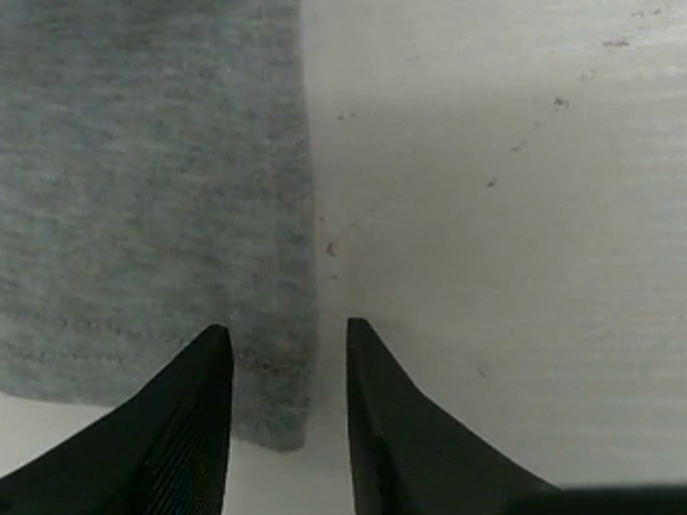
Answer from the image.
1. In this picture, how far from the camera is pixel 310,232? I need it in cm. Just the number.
14.9
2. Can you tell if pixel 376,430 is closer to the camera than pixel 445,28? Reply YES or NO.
YES
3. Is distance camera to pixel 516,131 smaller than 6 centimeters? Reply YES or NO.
NO
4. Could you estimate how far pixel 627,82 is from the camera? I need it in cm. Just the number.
13.0
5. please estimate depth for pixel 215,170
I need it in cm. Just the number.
15.1
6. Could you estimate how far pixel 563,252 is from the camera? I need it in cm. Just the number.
14.0
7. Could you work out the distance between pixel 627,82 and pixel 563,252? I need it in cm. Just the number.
2.9
